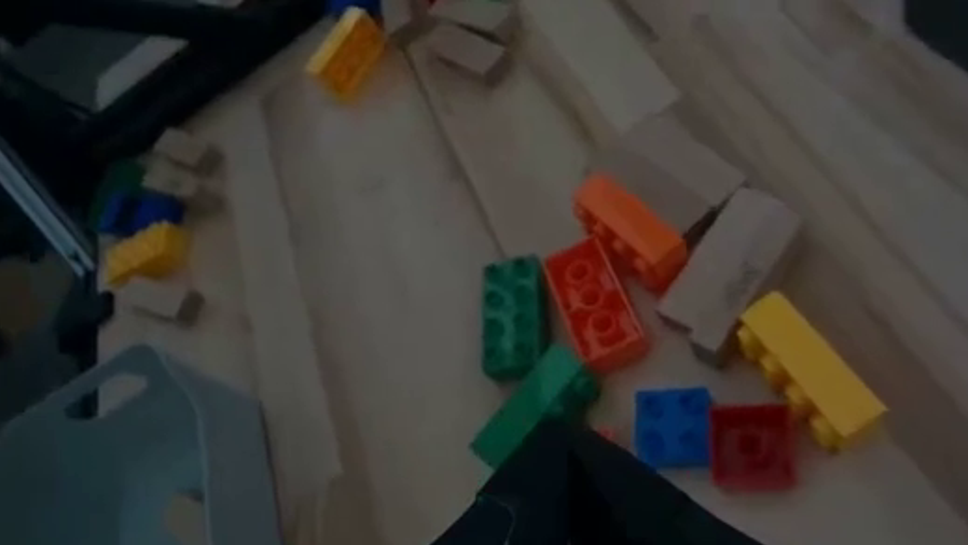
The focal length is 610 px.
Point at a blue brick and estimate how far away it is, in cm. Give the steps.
Location: (670, 409)
Opposite edges: (673, 389), (673, 467)
Size in pixels = 467 − 389 = 78 px
Physical size ≈ 3.4 cm
Distance = focal length × physical size ÷ size in pixels = 610 × 3.4 ÷ 78 = 26.6 cm
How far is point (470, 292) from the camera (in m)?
0.36
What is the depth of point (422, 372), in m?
0.35
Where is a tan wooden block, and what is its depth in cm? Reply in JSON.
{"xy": [733, 271], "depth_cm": 27.9}
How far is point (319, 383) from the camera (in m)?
0.38
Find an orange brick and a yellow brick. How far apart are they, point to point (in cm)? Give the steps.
Orange brick: pixel (616, 217), depth ≈ 30.3 cm
Yellow brick: pixel (808, 372), depth ≈ 23.9 cm
Offset across the image ≈ 9.9 cm
Depth offset = 30.3 − 23.9 = 6.4 cm
Total distance = √(offset across the image² + depth offset²) = √(9.9² + 6.4²) = 11.8 cm
